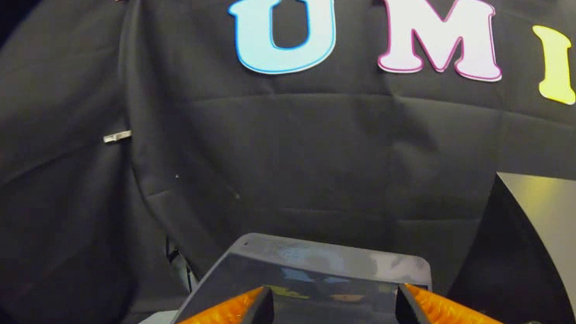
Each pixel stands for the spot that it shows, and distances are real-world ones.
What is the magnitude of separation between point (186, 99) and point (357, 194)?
24.99 inches

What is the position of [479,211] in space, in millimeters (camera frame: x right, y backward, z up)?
(581, -606, -164)

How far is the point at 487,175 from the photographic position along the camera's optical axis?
0.570 meters

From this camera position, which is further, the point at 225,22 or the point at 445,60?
the point at 225,22

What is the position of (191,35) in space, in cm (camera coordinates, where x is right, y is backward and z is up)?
(-33.1, -68.7, 47.2)

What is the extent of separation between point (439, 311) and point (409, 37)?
0.681 meters

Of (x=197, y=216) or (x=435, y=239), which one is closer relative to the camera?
(x=435, y=239)

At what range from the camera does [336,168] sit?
705 millimetres

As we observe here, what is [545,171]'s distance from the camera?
48.8 centimetres

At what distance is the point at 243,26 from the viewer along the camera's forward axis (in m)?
0.640

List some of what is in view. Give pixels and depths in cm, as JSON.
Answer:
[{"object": "black cloth wall", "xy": [329, 154], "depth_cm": 69.8}]

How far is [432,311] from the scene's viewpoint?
0.294 ft

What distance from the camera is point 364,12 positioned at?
0.543 m

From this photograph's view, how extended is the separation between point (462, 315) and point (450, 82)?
658 millimetres

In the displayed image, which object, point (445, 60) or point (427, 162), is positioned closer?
point (445, 60)

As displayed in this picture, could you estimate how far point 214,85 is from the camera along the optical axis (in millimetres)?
720

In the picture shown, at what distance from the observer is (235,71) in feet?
2.273

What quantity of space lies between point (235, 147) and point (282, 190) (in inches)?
8.30
